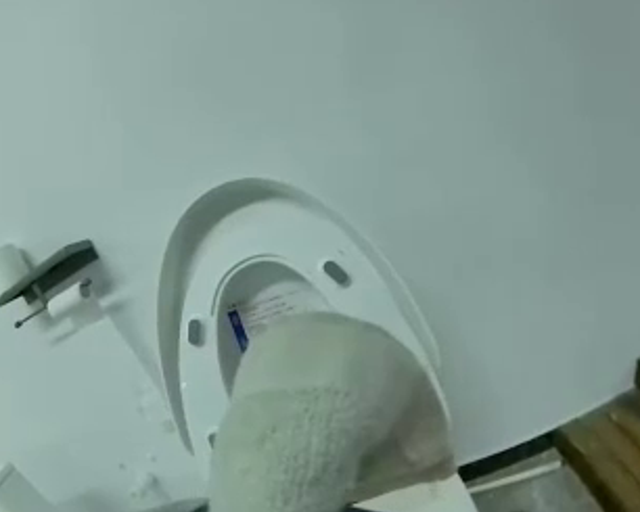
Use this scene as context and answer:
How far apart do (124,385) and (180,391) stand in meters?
0.341

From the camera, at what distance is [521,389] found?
770 millimetres

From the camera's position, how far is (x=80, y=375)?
26.31 inches

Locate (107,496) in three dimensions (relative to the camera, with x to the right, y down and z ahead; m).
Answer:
(-0.752, 0.822, 0.741)

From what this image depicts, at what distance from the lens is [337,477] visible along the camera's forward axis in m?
0.068

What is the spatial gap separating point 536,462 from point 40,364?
1.554 metres

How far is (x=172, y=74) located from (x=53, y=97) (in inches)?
11.61

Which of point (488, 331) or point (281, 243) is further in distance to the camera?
point (488, 331)

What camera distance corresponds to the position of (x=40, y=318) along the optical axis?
639 mm

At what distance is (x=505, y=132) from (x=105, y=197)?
86.1cm

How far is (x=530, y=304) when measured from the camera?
28.73 inches

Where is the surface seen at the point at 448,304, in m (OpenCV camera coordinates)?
(0.295, 0.099, 0.714)

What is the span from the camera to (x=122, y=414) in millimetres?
696

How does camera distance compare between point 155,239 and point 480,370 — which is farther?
point 480,370

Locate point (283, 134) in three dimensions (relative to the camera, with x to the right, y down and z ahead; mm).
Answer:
(-66, -241, 636)

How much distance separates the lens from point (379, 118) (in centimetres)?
64.4

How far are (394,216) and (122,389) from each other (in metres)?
0.758

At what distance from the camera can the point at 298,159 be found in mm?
645

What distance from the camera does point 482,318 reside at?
2.381ft

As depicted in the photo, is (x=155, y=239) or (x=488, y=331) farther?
(x=488, y=331)

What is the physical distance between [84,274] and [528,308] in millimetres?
1077
